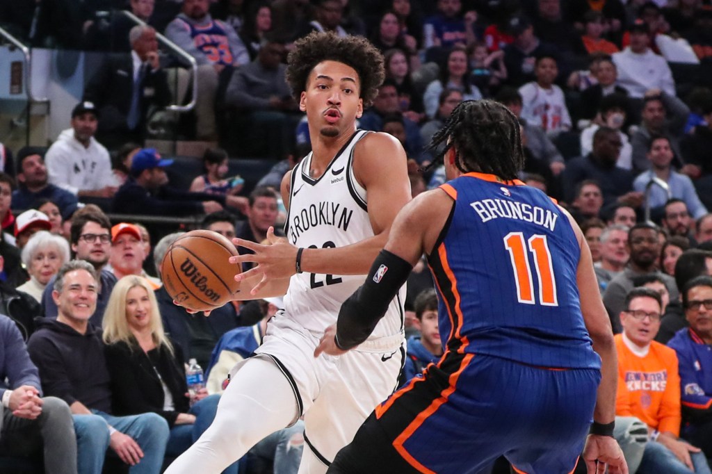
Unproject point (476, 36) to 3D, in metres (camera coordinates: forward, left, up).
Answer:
(29.92, -1.68, 2.79)

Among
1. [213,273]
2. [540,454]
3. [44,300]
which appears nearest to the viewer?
[540,454]

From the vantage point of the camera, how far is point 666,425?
50.2 ft

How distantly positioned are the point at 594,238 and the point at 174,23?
6135mm

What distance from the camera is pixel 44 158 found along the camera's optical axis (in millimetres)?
19844

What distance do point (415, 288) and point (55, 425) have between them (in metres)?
5.95

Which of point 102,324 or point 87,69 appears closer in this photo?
point 102,324

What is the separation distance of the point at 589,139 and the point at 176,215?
8423 mm

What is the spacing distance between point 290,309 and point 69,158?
11.1 metres

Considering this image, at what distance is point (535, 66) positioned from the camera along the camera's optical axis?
95.2 ft

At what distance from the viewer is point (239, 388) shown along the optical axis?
27.2 feet

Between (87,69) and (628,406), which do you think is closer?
(628,406)

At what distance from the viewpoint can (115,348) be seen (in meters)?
13.8

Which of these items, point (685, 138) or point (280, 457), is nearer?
point (280, 457)

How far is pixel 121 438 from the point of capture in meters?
12.9

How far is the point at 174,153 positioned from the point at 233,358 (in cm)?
859

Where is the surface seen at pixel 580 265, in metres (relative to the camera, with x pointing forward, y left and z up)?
(7.55, -0.79, -0.10)

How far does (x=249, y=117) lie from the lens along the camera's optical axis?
77.5 feet

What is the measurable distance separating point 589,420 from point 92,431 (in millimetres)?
6054

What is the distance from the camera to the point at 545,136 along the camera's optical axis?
25.6m

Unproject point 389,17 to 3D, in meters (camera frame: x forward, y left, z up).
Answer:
(26.77, -0.41, 2.74)

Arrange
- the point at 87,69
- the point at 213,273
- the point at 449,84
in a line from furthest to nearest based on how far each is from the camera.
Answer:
the point at 449,84 → the point at 87,69 → the point at 213,273

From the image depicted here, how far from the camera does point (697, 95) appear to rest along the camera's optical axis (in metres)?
29.1
